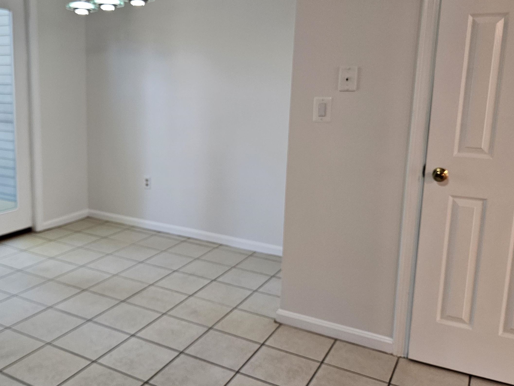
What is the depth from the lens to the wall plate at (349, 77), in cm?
243.3
